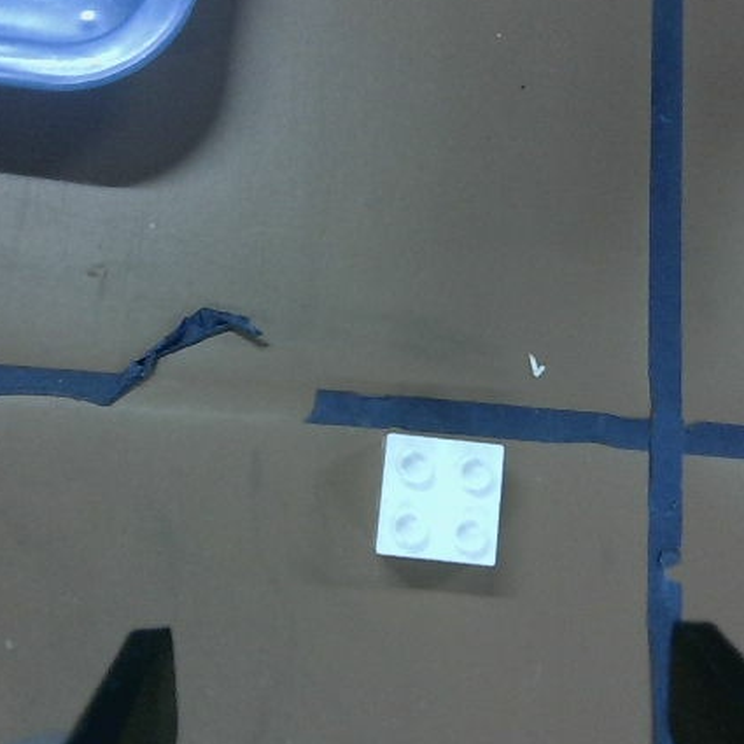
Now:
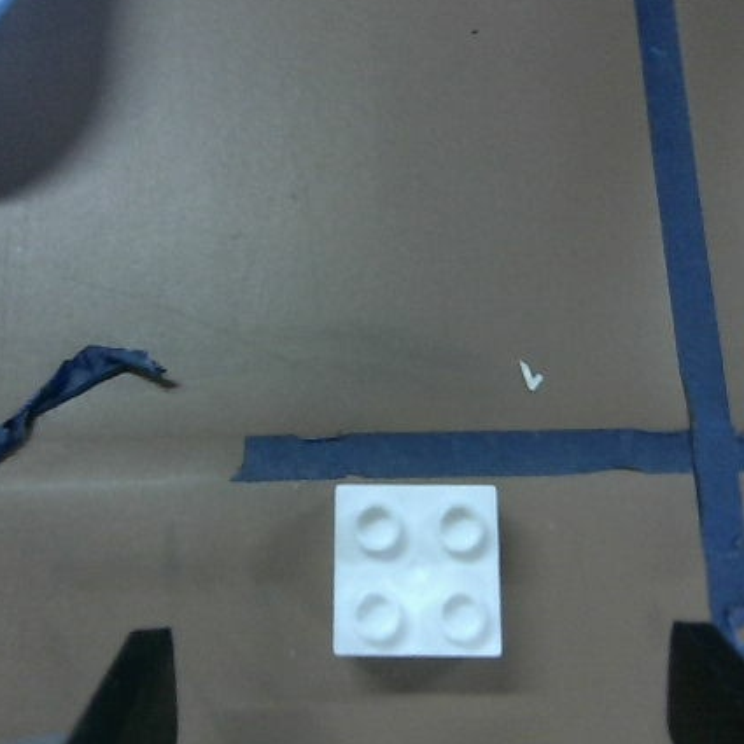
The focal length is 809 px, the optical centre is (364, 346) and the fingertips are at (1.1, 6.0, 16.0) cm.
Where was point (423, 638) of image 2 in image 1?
[441, 547]
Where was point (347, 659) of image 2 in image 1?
[383, 558]
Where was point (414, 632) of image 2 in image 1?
[434, 543]
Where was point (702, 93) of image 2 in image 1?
[694, 158]
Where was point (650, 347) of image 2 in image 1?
[628, 353]
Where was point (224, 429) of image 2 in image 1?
[301, 382]
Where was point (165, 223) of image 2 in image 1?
[267, 217]
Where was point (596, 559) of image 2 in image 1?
[569, 506]
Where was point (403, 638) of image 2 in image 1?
[427, 546]
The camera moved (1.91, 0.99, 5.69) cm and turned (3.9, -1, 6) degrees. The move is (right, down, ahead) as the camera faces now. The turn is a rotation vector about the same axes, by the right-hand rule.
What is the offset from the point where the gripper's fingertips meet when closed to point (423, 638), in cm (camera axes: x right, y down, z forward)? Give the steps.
Match in image 1: (441, 547)
Lens distortion: small
Corrected for the turn = (441, 547) rotated by (-3.9, 1, -6) degrees = (481, 597)
Shift in x = 481 − 423 = 58 px
Pixels from centre = 481 − 364 = 117 px
Depth = (focal length × move right − pixels from centre × move ahead) / shift = (809 × 1.91 − 117 × 5.69) / 58 = (1545.19 − 665.73) / 58 = 879.46 / 58 = 15.2 cm
Right of the camera = (x − centre x) × depth / focal length = (423 − 364) × 15.2 / 809 = 1.1 cm
Down from the camera = (y − centre y) × depth / focal length = (638 − 346) × 15.2 / 809 = 5.5 cm
Offset = (right, down, depth) − fingertips = (1.1, 5.5, 15.2) − (1.1, 6.0, 16.0) = (0.0, -0.5, -0.8) cm
Would the fingertips close on that exact spot? yes
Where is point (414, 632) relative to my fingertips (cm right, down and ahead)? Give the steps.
Match in image 1: (434, 543)
Lens distortion: small
Corrected for the turn = (434, 543) rotated by (-3.9, 1, -6) degrees = (473, 593)
Shift in x = 473 − 414 = 59 px
Pixels from centre = 473 − 364 = 109 px
Depth = (focal length × move right − pixels from centre × move ahead) / shift = (809 × 1.91 − 109 × 5.69) / 59 = (1545.19 − 620.21) / 59 = 924.98 / 59 = 15.7 cm
Right of the camera = (x − centre x) × depth / focal length = (414 − 364) × 15.7 / 809 = 1.0 cm
Down from the camera = (y − centre y) × depth / focal length = (632 − 346) × 15.7 / 809 = 5.6 cm
Offset = (right, down, depth) − fingertips = (1.0, 5.6, 15.7) − (1.1, 6.0, 16.0) = (-0.1, -0.4, -0.3) cm
Would the fingertips close on that exact spot? yes
